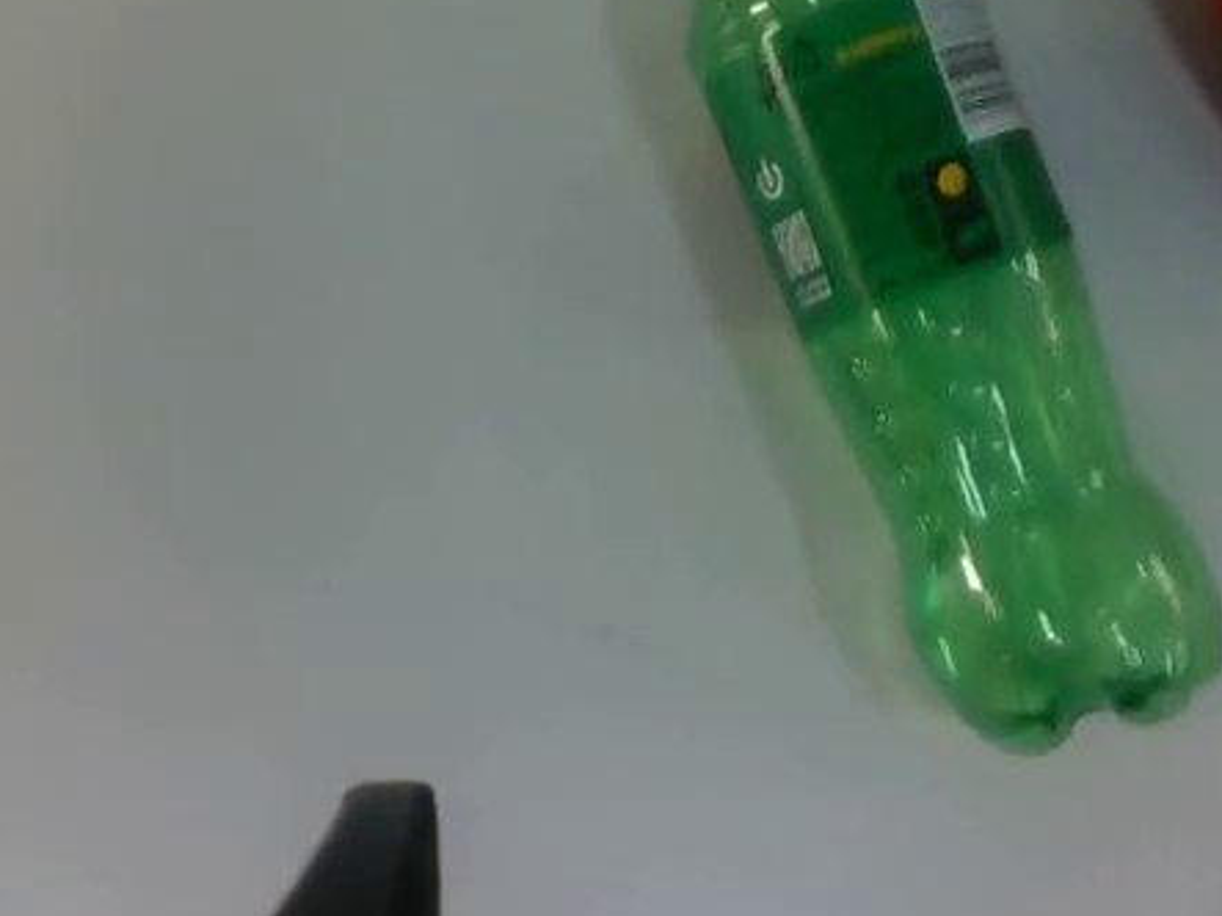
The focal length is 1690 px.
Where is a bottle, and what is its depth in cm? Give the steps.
Pixel: (1060, 594)
Opposite edges: (781, 280), (1048, 175)
Size in pixels = √((1048 − 781)² + (280 − 175)²) = 287 px
True size ≈ 5.7 cm
Distance = focal length × true size ÷ size in pixels = 1690 × 5.7 ÷ 287 = 33.6 cm
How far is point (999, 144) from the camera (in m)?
0.343
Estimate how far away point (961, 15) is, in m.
0.348
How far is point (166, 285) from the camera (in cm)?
36.9
